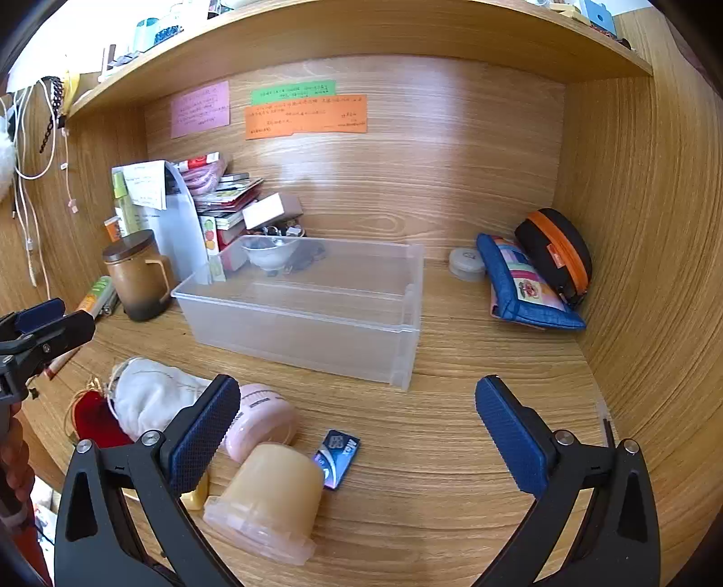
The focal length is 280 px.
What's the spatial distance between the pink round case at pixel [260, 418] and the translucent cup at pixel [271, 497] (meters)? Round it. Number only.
0.06
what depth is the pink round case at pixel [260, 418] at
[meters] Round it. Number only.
0.16
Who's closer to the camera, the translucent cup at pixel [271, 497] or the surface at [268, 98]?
translucent cup at pixel [271, 497]
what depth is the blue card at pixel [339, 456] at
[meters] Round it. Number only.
0.19
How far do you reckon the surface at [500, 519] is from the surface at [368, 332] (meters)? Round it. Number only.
0.19
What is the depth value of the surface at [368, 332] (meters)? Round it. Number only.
0.22
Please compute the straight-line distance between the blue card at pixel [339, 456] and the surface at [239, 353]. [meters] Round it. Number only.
0.16
